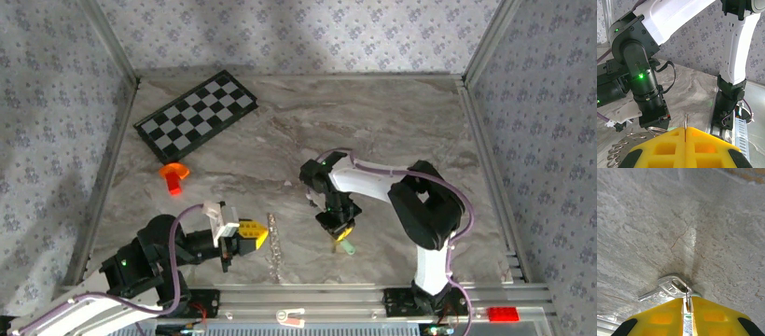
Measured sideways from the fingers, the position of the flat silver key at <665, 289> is 1.7 centimetres left.
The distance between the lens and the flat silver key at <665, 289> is 10.5 centimetres.
